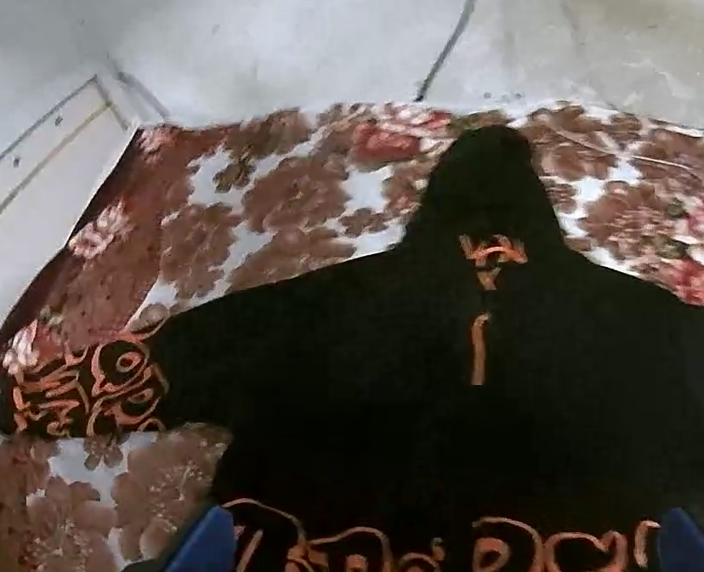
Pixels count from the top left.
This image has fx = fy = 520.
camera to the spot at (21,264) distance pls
92.5 cm
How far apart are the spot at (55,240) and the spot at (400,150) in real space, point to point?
74.7 cm
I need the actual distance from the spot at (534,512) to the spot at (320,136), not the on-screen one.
83.1 cm
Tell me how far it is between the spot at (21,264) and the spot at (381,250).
73.8 cm
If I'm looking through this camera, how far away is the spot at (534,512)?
49.4 cm
